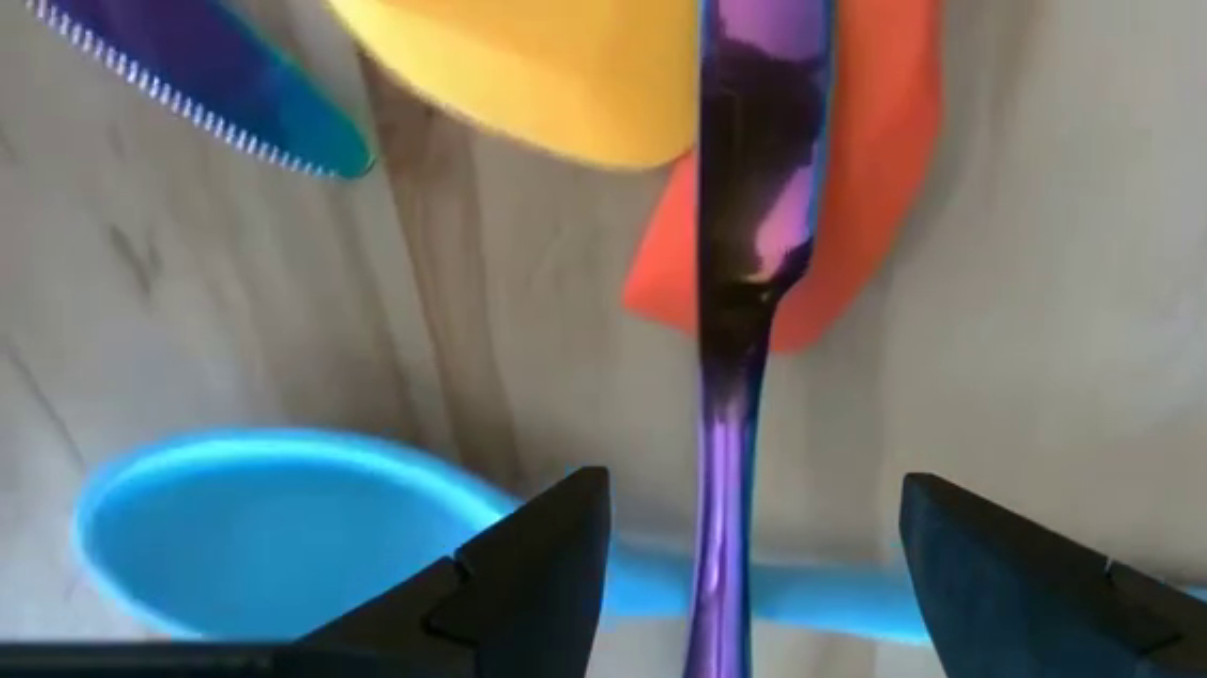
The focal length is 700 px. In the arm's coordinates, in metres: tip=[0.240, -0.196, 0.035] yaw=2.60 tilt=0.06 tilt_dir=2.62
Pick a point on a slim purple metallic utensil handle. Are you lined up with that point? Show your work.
Slim purple metallic utensil handle: pixel (728, 492)
Spot straight below the gripper: (741, 468)
Gap right in the picture ≈ -0.002 m
Gap up in the picture ≈ -0.004 m
Picture right, in the arm's axes = (cos(yaw), sin(yaw)) = (cos(2.60), sin(2.60)) = (-0.857, 0.516)
Picture up, in the arm's axes = (-sin(yaw), cos(yaw)) = (-0.516, -0.857)
Move = gap right · picture right + gap up · picture up = -0.002 · (-0.857, 0.516) + (-0.004) · (-0.516, -0.857) = (0.004, 0.002) m
Target = tip + move = (0.240, -0.196) + (0.004, 0.002) = (0.244, -0.194) m
Distance to move = √(0.004² + 0.002²) = 0.004 m
Lined up (within 0.02 m)? 0.004 < 0.02, so yes
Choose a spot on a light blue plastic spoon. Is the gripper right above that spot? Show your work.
Light blue plastic spoon: pixel (255, 525)
Spot straight below the gripper: (741, 468)
Gap right in the picture ≈ -0.097 m
Gap up in the picture ≈ -0.016 m
Picture right, in the arm's axes = (cos(yaw), sin(yaw)) = (cos(2.60), sin(2.60)) = (-0.857, 0.516)
Picture up, in the arm's axes = (-sin(yaw), cos(yaw)) = (-0.516, -0.857)
Move = gap right · picture right + gap up · picture up = -0.097 · (-0.857, 0.516) + (-0.016) · (-0.516, -0.857) = (0.091, -0.036) m
Target = tip + move = (0.240, -0.196) + (0.091, -0.036) = (0.331, -0.232) m
Distance to move = √(0.091² + (-0.036)²) = 0.098 m
Lined up (within 0.02 m)? 0.098 ≥ 0.02, so no
